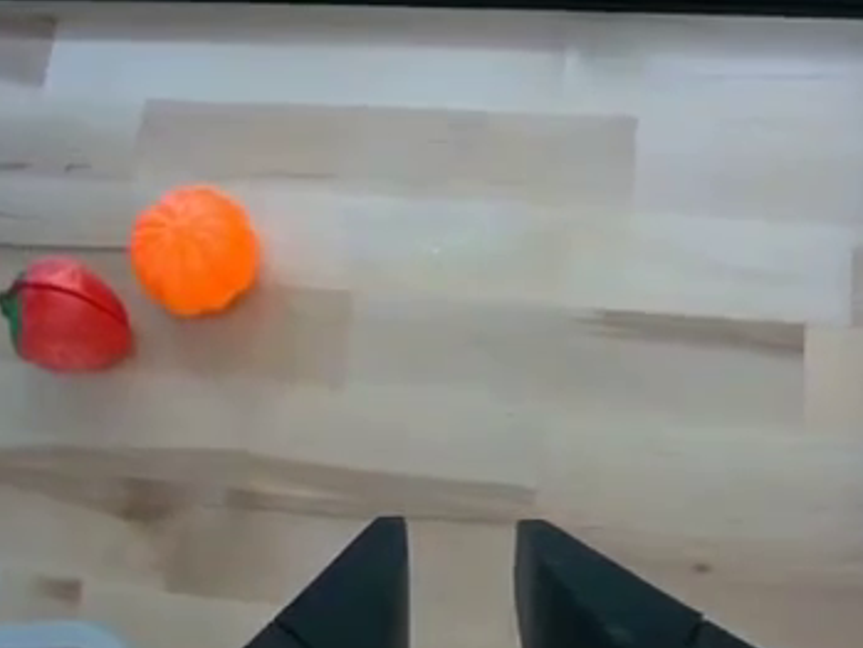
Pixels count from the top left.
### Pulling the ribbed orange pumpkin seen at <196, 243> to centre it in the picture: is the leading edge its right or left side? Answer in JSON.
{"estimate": "right"}

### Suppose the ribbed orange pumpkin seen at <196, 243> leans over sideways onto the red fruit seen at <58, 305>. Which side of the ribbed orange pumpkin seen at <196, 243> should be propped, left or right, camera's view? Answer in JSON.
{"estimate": "left"}

